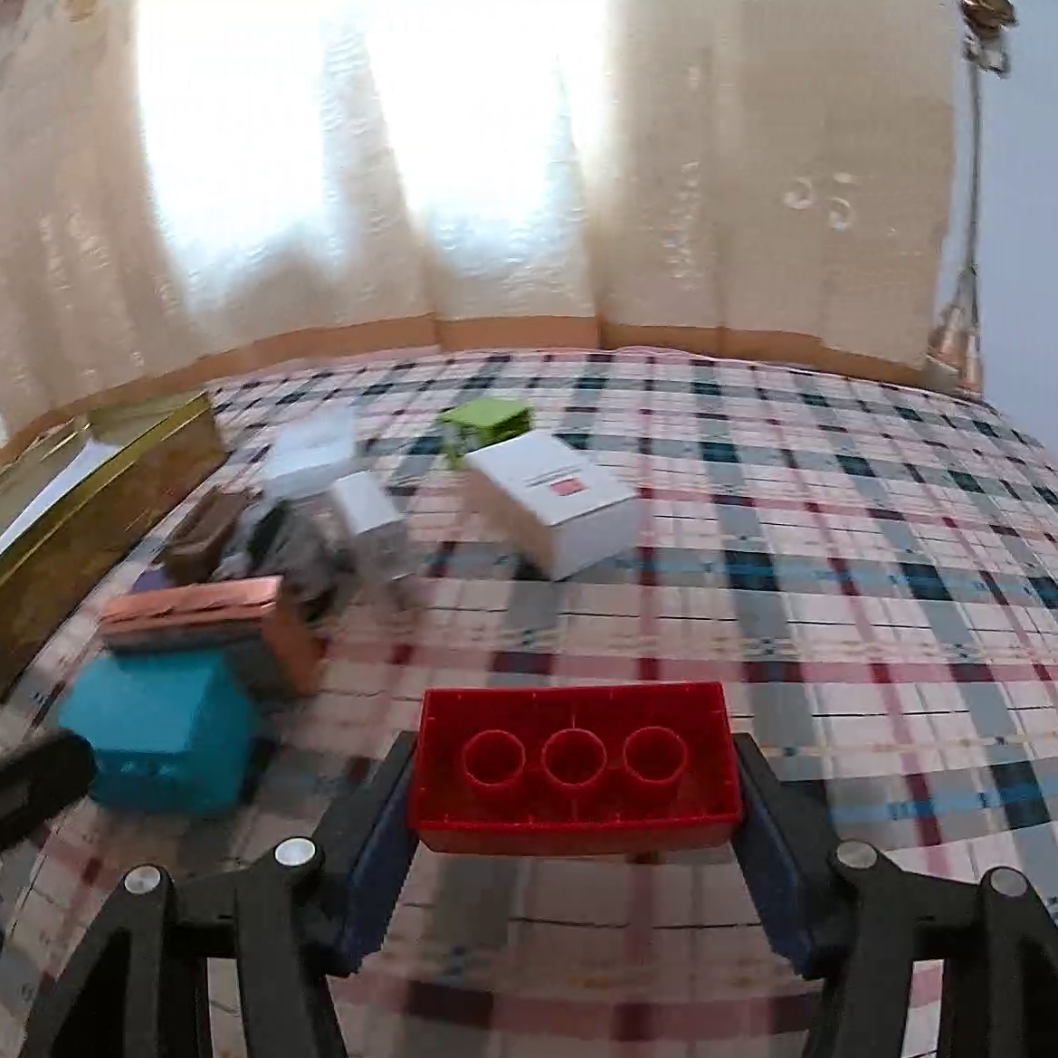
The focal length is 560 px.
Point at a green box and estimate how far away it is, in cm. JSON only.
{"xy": [482, 422], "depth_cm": 25.8}
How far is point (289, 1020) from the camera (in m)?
0.041
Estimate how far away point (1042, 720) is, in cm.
14.7
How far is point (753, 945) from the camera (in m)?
0.108
